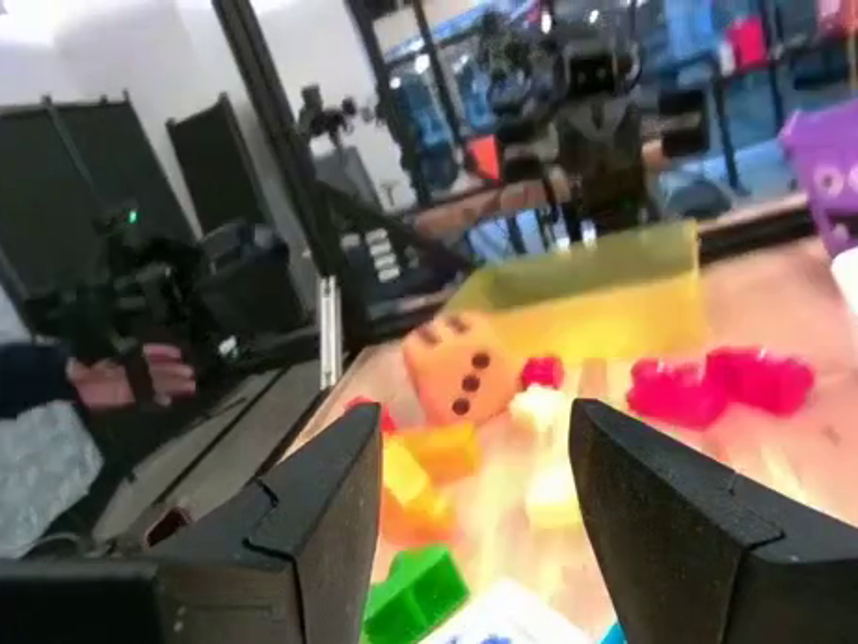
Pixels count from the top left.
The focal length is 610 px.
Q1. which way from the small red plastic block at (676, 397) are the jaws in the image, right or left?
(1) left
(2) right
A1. (1) left

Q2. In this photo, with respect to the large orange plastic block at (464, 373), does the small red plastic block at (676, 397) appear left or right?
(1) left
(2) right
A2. (2) right

